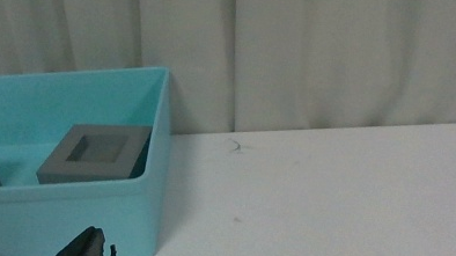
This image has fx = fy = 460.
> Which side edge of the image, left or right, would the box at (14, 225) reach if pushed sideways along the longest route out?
Right
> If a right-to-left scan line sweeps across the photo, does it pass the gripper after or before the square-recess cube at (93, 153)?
Before
